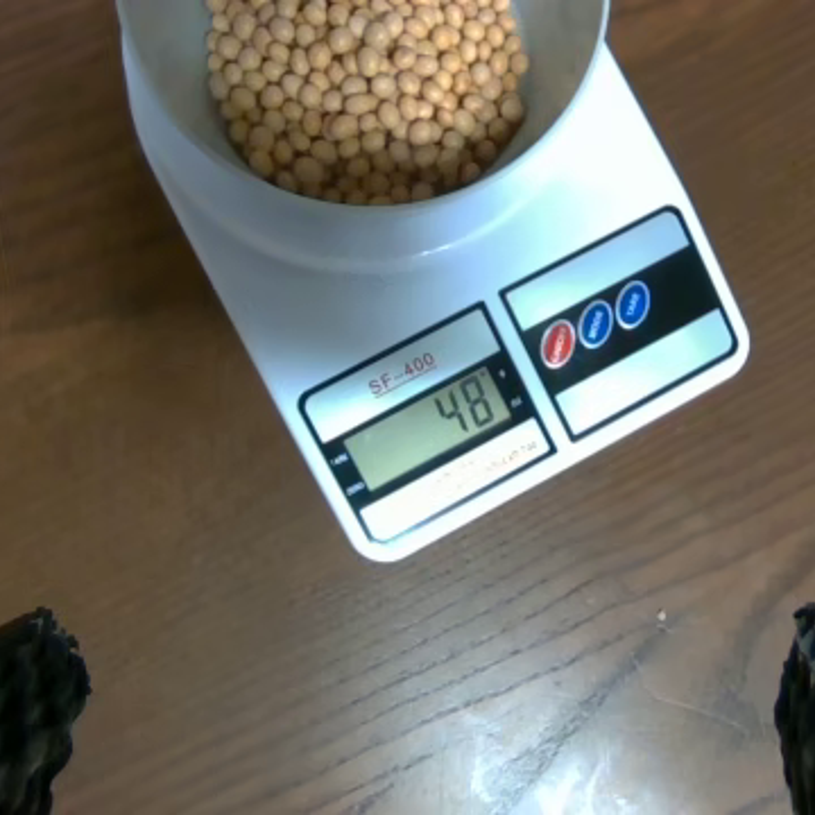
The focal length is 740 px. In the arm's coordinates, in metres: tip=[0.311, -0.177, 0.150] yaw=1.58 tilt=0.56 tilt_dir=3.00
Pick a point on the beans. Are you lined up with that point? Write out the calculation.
Beans: pixel (363, 91)
Where the gripper would land: (390, 554)
Offset right in the picture ~ -0.012 m
Offset up in the picture ~ 0.131 m
Picture right, in the arm's axes = (cos(yaw), sin(yaw)) = (cos(1.58), sin(1.58)) = (-0.009, 1.000)
Picture up, in the arm's axes = (-sin(yaw), cos(yaw)) = (-1.000, -0.009)
Move = offset right * picture right + offset up * picture up = -0.012 * (-0.009, 1.000) + 0.131 * (-1.000, -0.009) = (-0.131, -0.013) m
Target = tip + move = (0.311, -0.177) + (-0.131, -0.013) = (0.180, -0.190) m
Length of the move = sqrt((-0.131)**2 + (-0.013)**2) = 0.132 m
Lined up (within 0.02 m)? 0.132 >= 0.02, so no
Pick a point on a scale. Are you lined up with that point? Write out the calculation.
Scale: pixel (453, 408)
Where the gripper would land: (390, 554)
Offset right in the picture ~ 0.019 m
Offset up in the picture ~ 0.047 m
Picture right, in the arm's axes = (cos(yaw), sin(yaw)) = (cos(1.58), sin(1.58)) = (-0.009, 1.000)
Picture up, in the arm's axes = (-sin(yaw), cos(yaw)) = (-1.000, -0.009)
Move = offset right * picture right + offset up * picture up = 0.019 * (-0.009, 1.000) + 0.047 * (-1.000, -0.009) = (-0.047, 0.019) m
Target = tip + move = (0.311, -0.177) + (-0.047, 0.019) = (0.264, -0.158) m
Length of the move = sqrt((-0.047)**2 + 0.019**2) = 0.051 m
Lined up (within 0.02 m)? 0.051 >= 0.02, so no
